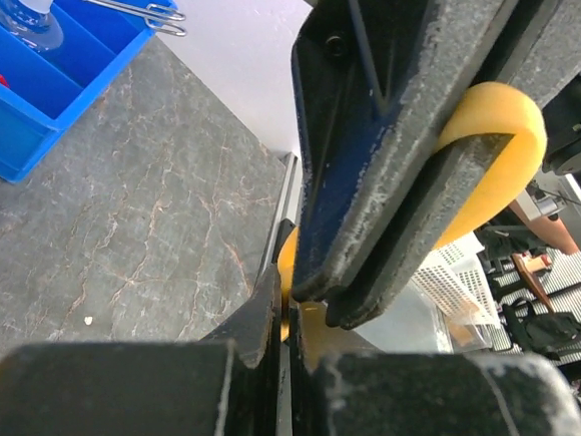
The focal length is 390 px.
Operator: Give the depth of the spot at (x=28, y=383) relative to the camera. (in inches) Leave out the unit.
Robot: 1.3
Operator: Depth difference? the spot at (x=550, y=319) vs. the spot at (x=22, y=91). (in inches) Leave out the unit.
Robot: 110.6
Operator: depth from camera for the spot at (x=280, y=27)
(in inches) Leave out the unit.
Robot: 25.7
